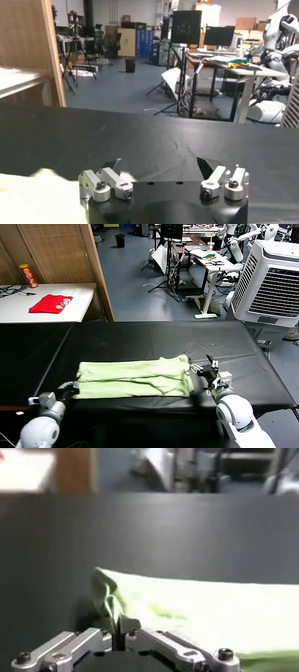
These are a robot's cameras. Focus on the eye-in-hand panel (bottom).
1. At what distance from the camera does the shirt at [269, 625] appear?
Approximately 28.5 centimetres.
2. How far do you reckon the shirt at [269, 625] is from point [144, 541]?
Approximately 19.9 centimetres.
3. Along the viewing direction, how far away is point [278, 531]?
Approximately 49.4 centimetres.
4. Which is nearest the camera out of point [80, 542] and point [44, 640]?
Point [44, 640].
